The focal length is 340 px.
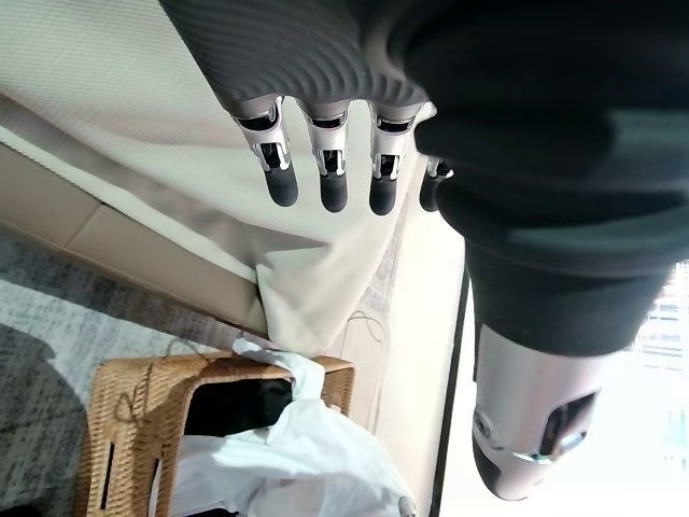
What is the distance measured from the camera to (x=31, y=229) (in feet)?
0.872

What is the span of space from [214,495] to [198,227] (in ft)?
1.084

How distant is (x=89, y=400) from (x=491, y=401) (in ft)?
1.950

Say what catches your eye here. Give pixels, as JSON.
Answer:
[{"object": "basket", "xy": [118, 400]}]

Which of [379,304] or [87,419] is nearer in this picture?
[87,419]

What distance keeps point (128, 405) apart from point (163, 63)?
39.2cm

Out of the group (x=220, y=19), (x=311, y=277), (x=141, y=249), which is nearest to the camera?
(x=220, y=19)

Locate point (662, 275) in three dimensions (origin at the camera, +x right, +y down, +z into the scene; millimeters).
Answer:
(41, -1, 44)

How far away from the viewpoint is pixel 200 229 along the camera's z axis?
0.346 metres

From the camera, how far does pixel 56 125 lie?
0.761 ft

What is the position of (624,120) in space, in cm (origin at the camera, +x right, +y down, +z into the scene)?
(3.2, -1.9, 3.9)

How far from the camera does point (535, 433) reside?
0.058 meters

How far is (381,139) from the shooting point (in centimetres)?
13.0

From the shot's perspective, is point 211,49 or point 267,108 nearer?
point 211,49

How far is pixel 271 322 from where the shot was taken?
47.2cm

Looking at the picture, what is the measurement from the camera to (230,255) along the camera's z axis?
387 millimetres

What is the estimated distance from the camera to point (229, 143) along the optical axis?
0.274m

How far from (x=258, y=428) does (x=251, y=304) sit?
0.562 feet
